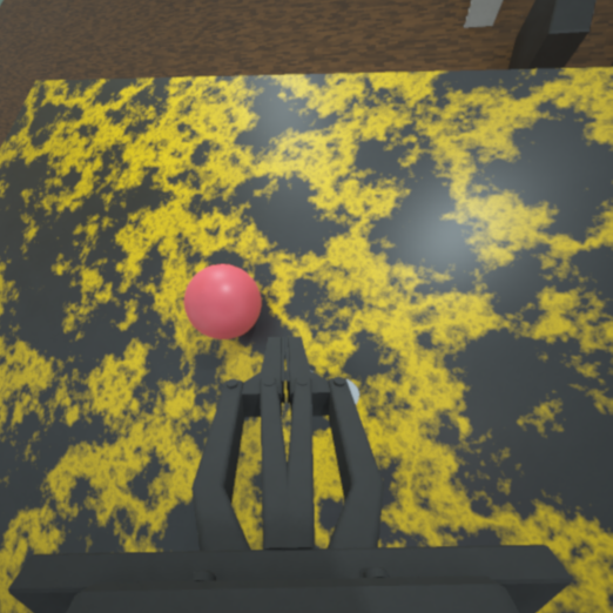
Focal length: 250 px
How far into the scene is the point at [600, 115], counting from the camera?
(A) 372 millimetres
(B) 209 millimetres
B

how far till the fingertips are even with the ball
(A) 11 millimetres
(B) 57 millimetres
(C) 19 millimetres
(D) 33 millimetres
B

How far does the hand need to go straight ahead to be even with the point at [103, 221]?
(A) 54 millimetres
(B) 113 millimetres
(C) 237 millimetres
C

by how far is the ball above or below the gripper axis in the wrist cam image
up: 3 millimetres

What planar move lines the claw up with the point at [401, 290], no forward motion?
(A) right: 103 millimetres, then up: 1 millimetre
(B) left: 103 millimetres, then up: 1 millimetre
A

